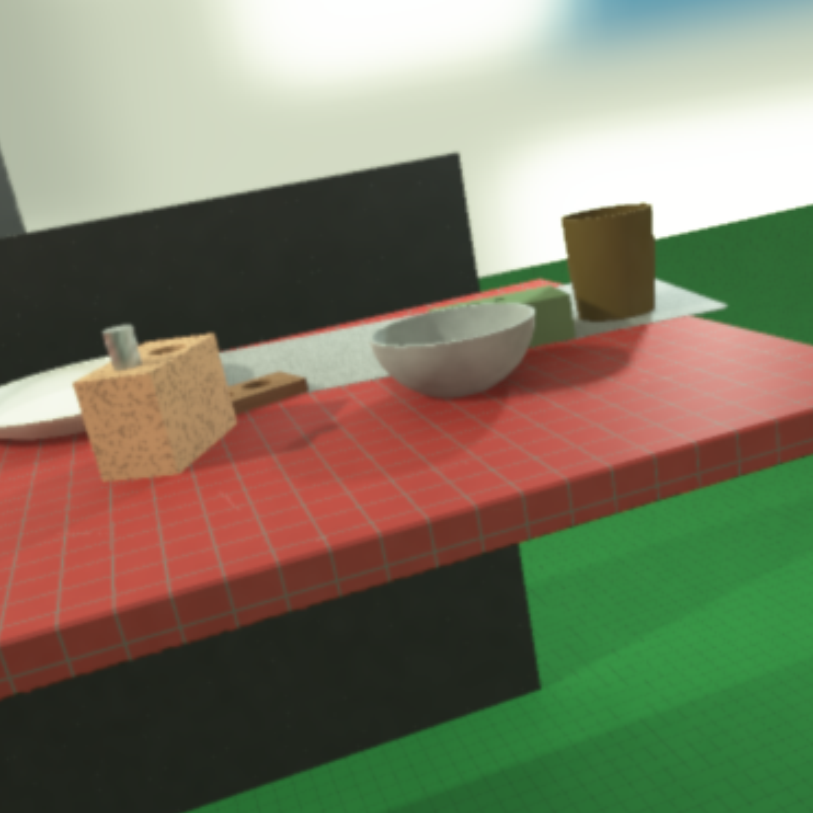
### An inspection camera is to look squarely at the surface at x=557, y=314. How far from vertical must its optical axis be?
about 90 degrees

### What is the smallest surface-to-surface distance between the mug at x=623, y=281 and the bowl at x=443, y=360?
about 122 mm

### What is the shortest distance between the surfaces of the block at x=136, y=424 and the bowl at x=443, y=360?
about 112 mm

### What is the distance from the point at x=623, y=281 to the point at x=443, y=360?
about 248 mm

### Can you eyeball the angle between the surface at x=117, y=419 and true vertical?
about 0 degrees

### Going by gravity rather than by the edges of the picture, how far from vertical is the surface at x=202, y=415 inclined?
about 0 degrees

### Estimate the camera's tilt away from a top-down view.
about 74 degrees

